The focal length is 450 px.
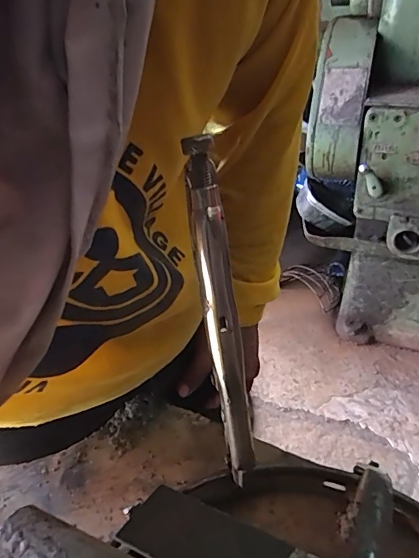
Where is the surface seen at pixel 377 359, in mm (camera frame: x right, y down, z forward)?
(547, 263, 1450)

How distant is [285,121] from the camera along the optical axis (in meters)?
0.366

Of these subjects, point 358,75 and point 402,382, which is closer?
point 358,75

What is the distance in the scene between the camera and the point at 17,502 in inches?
10.30

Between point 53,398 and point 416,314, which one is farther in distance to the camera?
point 416,314

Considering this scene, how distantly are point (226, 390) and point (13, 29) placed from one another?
6.56 inches

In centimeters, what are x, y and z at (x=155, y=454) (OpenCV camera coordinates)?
(-3.4, 11.0, 27.9)

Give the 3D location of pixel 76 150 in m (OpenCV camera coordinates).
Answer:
(-0.046, -0.044, 0.154)

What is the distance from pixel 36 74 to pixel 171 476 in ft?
0.735

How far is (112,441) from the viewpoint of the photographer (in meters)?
0.286

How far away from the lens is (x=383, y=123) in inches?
42.48

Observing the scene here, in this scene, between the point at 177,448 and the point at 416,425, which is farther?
the point at 416,425

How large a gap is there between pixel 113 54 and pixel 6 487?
0.816ft

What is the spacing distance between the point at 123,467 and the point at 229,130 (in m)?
0.263

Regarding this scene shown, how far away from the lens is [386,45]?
3.543ft

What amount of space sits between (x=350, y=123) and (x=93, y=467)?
1.057m

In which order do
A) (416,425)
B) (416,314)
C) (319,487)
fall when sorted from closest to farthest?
(319,487) → (416,425) → (416,314)

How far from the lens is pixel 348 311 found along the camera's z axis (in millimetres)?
1522

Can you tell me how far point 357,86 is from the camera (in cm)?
109.2

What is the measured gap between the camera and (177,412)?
30.0 cm

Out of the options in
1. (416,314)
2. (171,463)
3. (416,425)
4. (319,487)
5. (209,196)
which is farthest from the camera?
(416,314)

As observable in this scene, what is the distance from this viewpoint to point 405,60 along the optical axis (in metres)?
1.084

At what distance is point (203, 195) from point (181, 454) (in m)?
0.171
